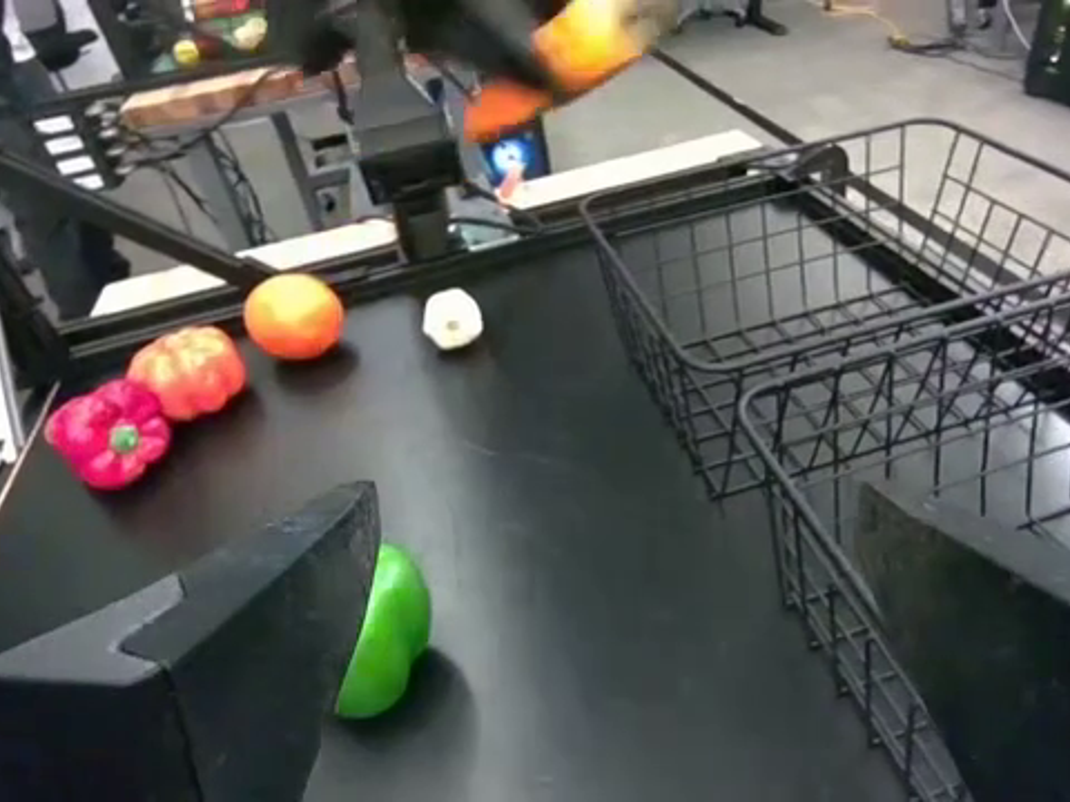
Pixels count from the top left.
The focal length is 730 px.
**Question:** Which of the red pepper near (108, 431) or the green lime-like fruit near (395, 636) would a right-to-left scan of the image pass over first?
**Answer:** the green lime-like fruit

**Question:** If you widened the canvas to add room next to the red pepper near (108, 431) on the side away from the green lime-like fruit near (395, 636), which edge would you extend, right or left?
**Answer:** left

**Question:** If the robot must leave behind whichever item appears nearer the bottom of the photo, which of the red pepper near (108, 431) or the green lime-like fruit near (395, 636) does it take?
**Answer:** the red pepper

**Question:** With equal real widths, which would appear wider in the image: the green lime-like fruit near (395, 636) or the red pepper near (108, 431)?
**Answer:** the green lime-like fruit

